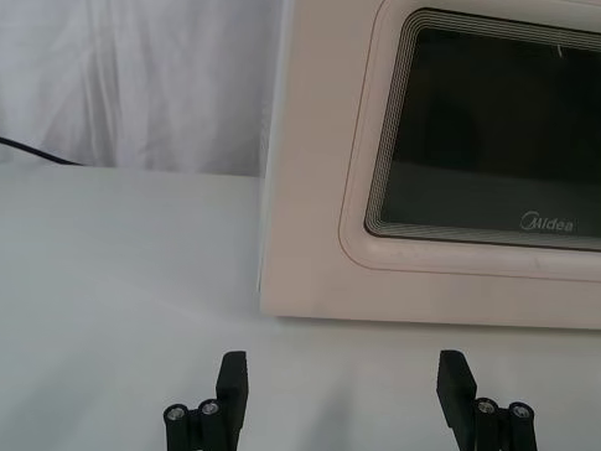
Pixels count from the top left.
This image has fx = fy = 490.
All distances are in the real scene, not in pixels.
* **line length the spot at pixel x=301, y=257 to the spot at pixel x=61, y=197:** 27.6 centimetres.
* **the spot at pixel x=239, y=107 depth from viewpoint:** 57.3 centimetres.
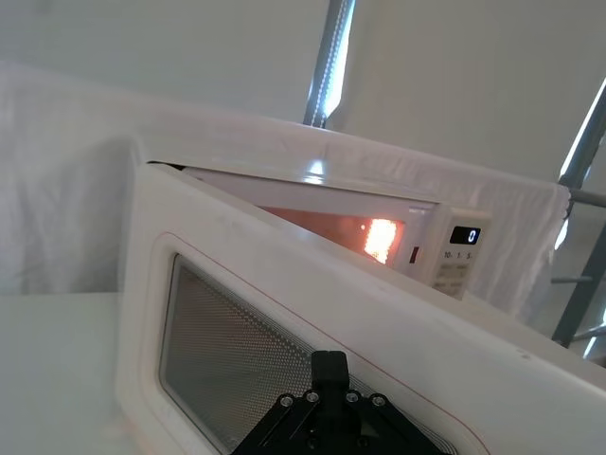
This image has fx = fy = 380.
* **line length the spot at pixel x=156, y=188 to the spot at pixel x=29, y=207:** 39.6 centimetres.
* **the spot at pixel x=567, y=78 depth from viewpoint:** 130.9 centimetres.
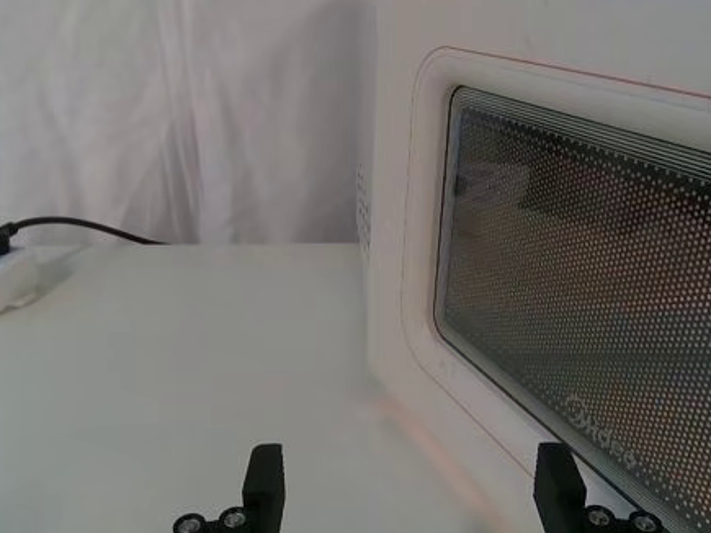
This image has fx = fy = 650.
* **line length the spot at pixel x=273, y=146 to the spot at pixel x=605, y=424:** 50.5 centimetres.
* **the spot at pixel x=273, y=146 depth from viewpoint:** 66.9 centimetres.
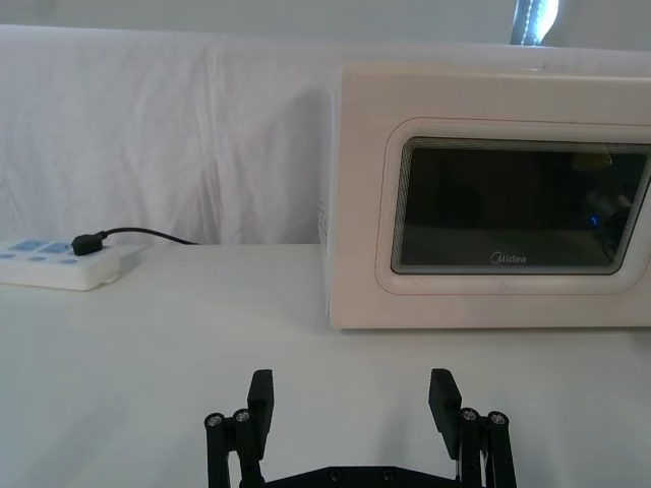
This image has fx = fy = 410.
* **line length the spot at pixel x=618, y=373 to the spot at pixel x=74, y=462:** 43.8 centimetres.
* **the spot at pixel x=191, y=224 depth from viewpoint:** 68.5 centimetres.
